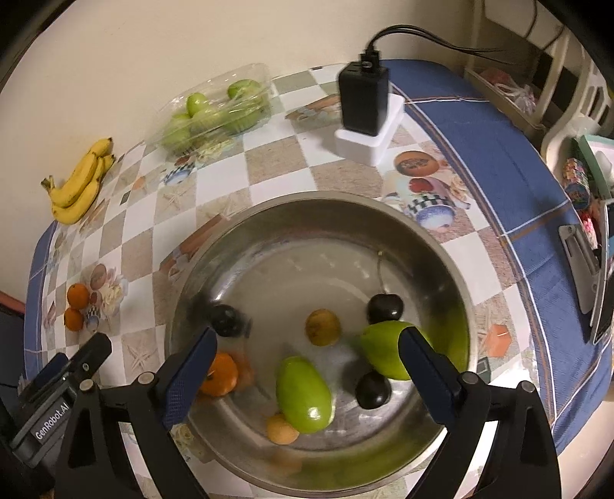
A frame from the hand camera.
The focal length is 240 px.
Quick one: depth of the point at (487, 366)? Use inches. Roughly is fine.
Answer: 5 inches
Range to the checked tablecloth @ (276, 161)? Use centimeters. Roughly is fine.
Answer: 25 centimeters
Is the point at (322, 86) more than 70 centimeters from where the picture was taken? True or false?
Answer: false
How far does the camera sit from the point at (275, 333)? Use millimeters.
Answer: 183 millimeters
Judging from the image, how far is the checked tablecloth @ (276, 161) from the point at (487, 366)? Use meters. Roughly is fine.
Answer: 0.29 meters
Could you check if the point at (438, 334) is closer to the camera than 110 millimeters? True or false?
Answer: false
